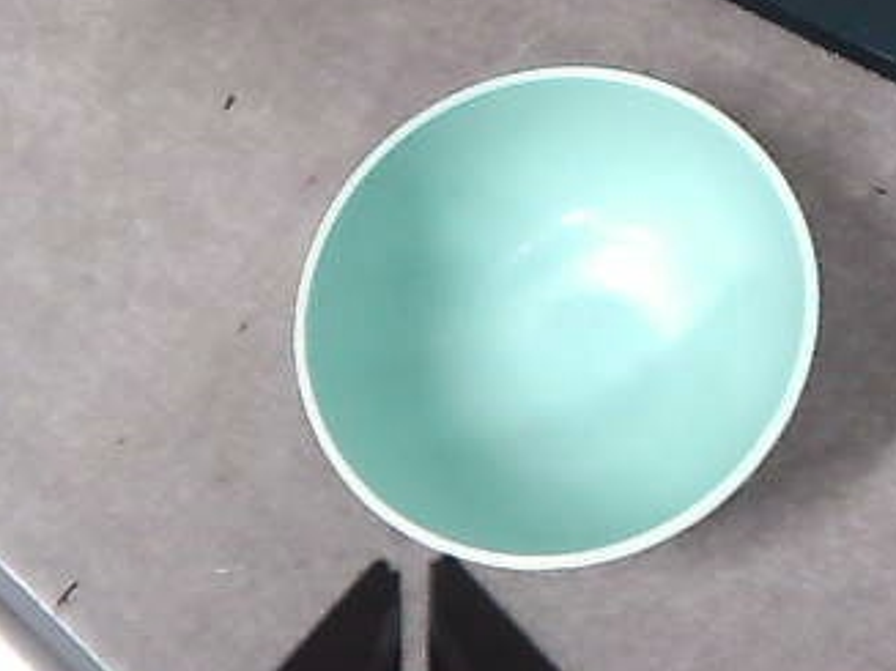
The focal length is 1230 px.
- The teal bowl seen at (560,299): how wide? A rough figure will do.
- about 0.12 m
